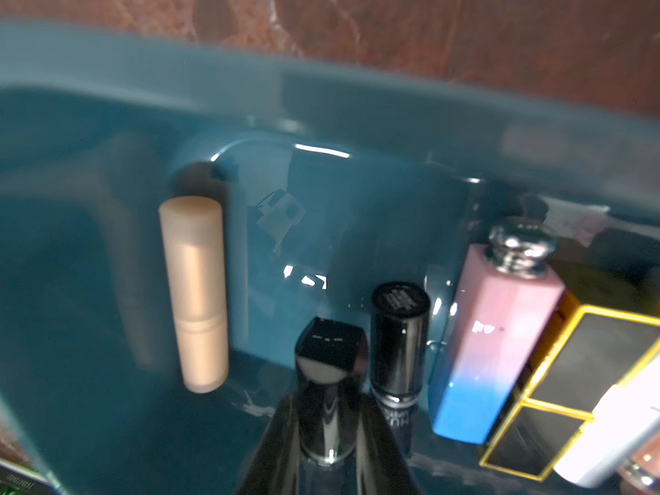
Between the spot at pixel x=418, y=63 and the spot at pixel x=419, y=261, the lens is nearest to the spot at pixel x=418, y=63.
From the lens, the glossy black square-capped lipstick at pixel x=330, y=349 is about 8 cm away.
In the comparison between the spot at pixel x=20, y=258 and the spot at pixel x=253, y=288, the closer to the camera is the spot at pixel x=20, y=258.
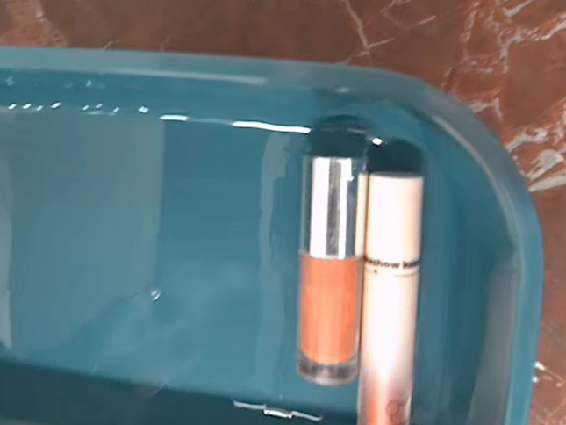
Between the spot at pixel x=49, y=406 and the spot at pixel x=222, y=110, the lens is nearest to the spot at pixel x=222, y=110.
From the lens, the storage box at pixel x=52, y=265 is about 24 cm away.
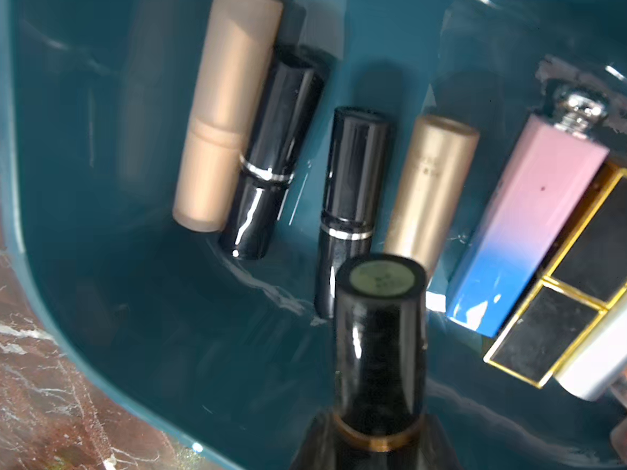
Between the spot at pixel x=246, y=51 and the spot at pixel x=484, y=401, the lens is nearest to the spot at pixel x=246, y=51.
From the lens, the spot at pixel x=16, y=169 is about 11 cm away.
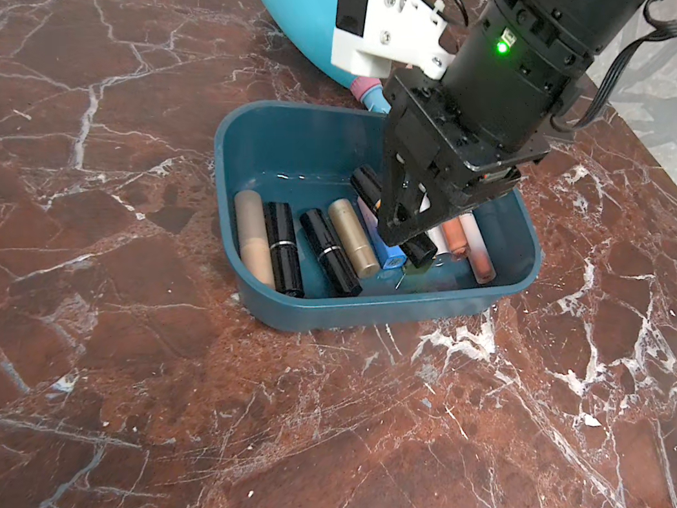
Between the spot at pixel x=83, y=197 and the spot at pixel x=187, y=67, the lens is nearest to the spot at pixel x=83, y=197.
From the lens, the spot at pixel x=546, y=186 is about 50 cm away.
